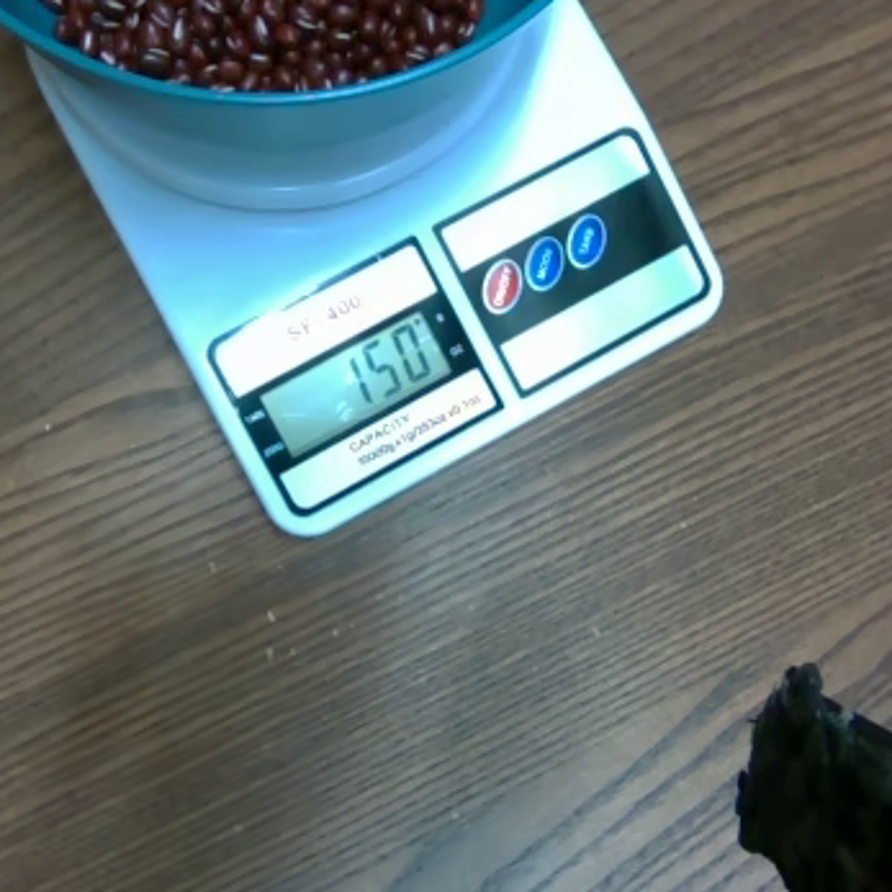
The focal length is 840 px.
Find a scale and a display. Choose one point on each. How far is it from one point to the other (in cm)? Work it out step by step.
Scale: at (399, 299), depth ≈ 23.7 cm
Display: at (386, 366), depth ≈ 23.7 cm
Offset across the image ≈ 1.9 cm
Depth offset = 23.7 − 23.7 = 0.0 cm
Distance = √(offset across the image² + depth offset²) = √(1.9² + 0.0²) = 1.9 cm
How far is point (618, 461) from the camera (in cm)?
25.7
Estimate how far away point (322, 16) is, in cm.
20.6
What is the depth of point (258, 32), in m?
0.204
